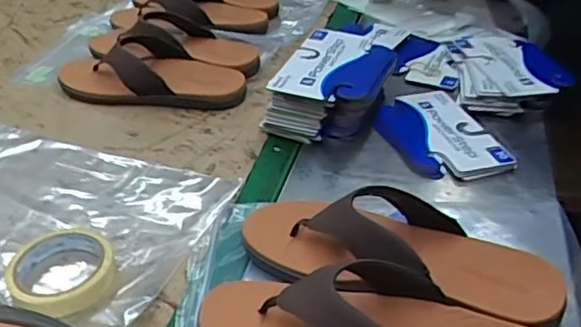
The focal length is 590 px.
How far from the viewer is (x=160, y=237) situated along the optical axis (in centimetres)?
60.9

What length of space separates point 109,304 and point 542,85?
1.959ft

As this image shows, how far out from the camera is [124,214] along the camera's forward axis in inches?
25.17

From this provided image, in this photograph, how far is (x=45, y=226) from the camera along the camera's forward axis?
0.63m

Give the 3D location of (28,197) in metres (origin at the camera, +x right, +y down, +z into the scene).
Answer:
(-0.299, 0.038, 0.675)

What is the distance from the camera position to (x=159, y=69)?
2.725 ft

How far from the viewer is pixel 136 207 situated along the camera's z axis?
0.65 m

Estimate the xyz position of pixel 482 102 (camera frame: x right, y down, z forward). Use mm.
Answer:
(256, -81, 789)

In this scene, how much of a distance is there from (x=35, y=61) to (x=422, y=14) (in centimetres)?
68.4

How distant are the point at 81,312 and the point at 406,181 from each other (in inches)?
14.50

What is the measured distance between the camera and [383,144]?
0.74m

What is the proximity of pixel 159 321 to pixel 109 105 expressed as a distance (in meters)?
0.41

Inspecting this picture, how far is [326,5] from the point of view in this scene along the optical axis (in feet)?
3.72

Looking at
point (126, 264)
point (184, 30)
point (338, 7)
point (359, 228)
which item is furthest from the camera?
point (338, 7)

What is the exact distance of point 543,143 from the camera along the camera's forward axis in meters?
0.76

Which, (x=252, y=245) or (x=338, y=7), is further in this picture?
(x=338, y=7)

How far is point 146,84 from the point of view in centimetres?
82.7

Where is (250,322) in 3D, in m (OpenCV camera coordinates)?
(-0.032, 0.128, 0.477)

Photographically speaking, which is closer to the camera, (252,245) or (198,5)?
(252,245)

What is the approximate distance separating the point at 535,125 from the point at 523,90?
0.163 ft

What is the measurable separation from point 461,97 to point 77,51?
63.3cm

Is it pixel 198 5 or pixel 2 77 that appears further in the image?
pixel 198 5

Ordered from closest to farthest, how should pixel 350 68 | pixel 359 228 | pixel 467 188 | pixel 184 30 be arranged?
pixel 359 228 → pixel 467 188 → pixel 350 68 → pixel 184 30
